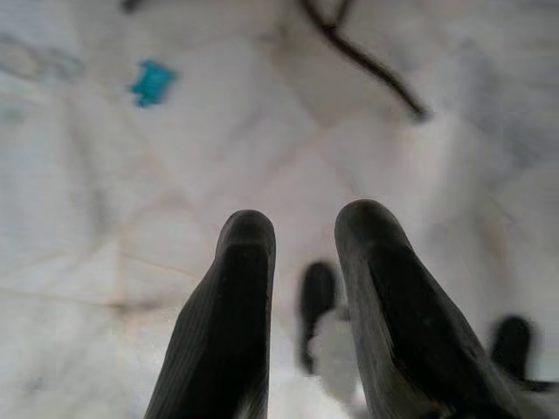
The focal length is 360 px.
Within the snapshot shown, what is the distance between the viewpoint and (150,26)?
76.2 cm

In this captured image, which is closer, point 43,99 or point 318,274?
point 318,274

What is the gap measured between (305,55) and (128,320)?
62.7 centimetres

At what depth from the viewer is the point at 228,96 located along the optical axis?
2.410ft

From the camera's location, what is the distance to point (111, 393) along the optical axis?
628 mm

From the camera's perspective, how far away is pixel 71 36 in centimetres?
76.6

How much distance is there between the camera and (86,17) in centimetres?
76.8

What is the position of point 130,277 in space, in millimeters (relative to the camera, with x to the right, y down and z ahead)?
(-275, 124, 653)

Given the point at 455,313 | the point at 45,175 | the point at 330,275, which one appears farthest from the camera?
the point at 45,175

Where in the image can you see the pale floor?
[219, 131]

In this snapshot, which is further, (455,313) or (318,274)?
(318,274)

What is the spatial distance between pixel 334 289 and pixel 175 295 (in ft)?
0.94

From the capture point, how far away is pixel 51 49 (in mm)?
766

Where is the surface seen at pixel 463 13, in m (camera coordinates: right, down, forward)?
(0.400, -0.429, 0.770)

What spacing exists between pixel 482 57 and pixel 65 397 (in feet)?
3.49

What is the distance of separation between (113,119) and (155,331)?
436 millimetres

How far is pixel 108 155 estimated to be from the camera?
72.1 centimetres

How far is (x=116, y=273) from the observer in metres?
0.66
